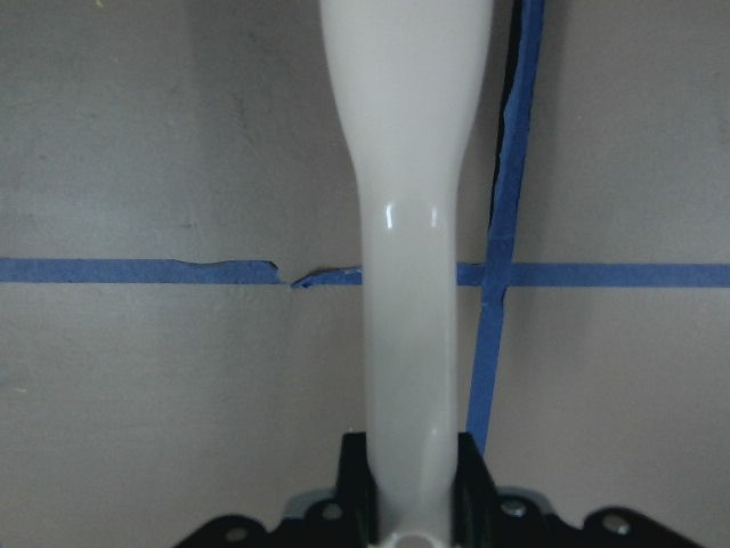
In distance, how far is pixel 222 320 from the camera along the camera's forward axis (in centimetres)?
21.2

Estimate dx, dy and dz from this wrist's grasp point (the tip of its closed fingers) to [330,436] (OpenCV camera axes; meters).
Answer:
(-0.029, 0.015, 0.078)

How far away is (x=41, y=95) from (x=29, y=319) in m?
0.090

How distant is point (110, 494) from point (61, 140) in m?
0.169

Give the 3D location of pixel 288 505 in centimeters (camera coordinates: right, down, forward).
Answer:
(-3.9, 11.2, 26.0)

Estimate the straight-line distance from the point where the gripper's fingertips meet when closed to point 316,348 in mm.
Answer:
72

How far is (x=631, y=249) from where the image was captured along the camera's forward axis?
19.9 cm

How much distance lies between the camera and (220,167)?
0.186 m

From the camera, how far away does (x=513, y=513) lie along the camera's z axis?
111 mm

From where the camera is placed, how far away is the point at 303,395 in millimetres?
229

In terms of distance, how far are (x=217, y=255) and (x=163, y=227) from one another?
21 millimetres

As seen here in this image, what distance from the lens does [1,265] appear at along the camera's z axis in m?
0.201

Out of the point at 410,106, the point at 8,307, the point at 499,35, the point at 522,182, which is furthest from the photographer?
the point at 8,307

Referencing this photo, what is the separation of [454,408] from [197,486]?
16.8 centimetres

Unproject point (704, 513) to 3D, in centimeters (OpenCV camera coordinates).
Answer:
(16.8, 11.8, 26.1)

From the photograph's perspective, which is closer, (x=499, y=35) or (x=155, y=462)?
(x=499, y=35)

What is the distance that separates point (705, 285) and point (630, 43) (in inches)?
3.90

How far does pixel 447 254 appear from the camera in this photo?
0.425 ft

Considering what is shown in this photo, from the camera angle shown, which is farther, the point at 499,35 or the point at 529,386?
the point at 529,386

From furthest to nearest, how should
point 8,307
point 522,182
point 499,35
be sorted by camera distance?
point 8,307 → point 522,182 → point 499,35

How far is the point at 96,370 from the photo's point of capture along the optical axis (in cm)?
22.3

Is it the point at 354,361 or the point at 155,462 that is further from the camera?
the point at 155,462

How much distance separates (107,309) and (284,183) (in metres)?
0.090

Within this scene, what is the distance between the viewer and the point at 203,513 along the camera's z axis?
259mm

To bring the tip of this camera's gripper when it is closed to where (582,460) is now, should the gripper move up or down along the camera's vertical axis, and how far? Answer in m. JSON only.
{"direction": "down", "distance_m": 0.028}

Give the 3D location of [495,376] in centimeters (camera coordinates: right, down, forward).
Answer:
(5.5, 4.2, 22.4)

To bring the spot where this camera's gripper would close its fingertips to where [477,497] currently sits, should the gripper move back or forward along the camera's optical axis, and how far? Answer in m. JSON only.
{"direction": "back", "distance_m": 0.038}
